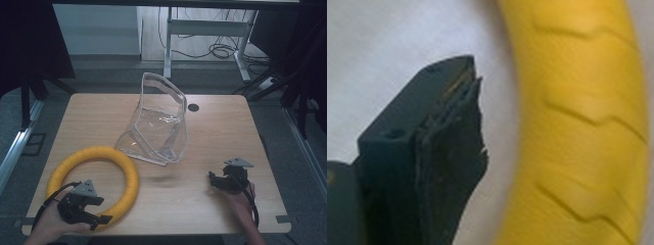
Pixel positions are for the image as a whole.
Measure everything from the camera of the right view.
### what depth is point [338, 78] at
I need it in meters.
0.174 m

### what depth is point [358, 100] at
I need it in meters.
0.173 m

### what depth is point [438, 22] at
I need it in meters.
0.179 m

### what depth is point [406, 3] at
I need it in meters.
0.180 m

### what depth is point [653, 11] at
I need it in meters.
0.183 m

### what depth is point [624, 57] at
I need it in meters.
0.141 m

